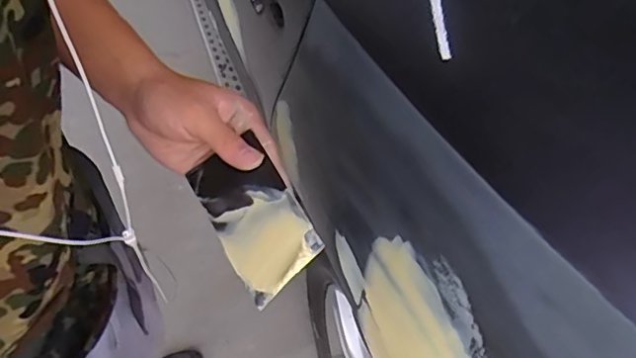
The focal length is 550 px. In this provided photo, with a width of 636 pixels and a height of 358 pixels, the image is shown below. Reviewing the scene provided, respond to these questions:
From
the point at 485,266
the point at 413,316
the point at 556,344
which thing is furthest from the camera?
the point at 413,316

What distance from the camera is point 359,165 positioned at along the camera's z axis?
506 millimetres

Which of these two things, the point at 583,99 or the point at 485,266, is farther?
the point at 583,99

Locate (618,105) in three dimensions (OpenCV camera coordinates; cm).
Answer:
(23.4, -5.7, 42.8)

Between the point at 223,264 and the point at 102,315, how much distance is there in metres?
0.90

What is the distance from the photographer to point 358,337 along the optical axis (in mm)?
938

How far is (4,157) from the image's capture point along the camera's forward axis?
1.063 ft

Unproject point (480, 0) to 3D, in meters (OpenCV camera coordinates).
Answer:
(0.152, -0.167, 0.517)

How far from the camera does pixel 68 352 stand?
20.15 inches

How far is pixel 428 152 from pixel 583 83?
0.15m

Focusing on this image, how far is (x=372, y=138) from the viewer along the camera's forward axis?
47.7 centimetres

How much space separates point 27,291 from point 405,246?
287 millimetres

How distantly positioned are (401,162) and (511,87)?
165 millimetres

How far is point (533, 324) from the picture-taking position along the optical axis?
13.16 inches

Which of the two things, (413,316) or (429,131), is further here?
(413,316)

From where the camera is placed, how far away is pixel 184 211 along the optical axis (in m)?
1.48

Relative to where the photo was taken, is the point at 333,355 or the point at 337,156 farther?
the point at 333,355

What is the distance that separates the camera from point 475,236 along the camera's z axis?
0.37 metres

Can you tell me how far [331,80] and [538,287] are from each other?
0.29 meters

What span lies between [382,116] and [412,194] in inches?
2.79

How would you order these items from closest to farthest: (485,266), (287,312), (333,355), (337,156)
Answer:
(485,266)
(337,156)
(333,355)
(287,312)

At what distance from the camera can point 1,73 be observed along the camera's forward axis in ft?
0.97

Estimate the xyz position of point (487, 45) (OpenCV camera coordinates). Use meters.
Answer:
(0.163, -0.128, 0.532)
